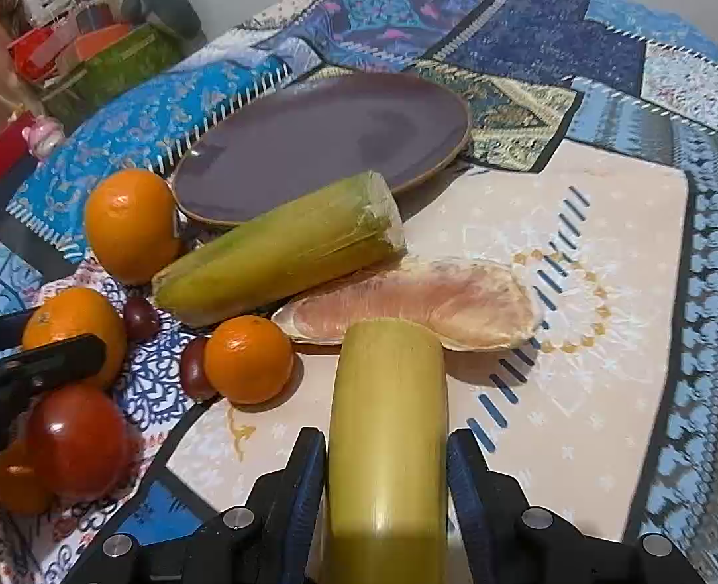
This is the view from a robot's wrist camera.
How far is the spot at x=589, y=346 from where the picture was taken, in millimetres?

146 mm

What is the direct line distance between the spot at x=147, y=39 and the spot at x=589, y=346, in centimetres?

166.3 cm

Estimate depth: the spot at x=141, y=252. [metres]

0.195 m

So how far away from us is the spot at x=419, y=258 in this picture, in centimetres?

16.8 cm

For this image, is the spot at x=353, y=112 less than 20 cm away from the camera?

no

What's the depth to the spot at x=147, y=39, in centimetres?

116.1 cm

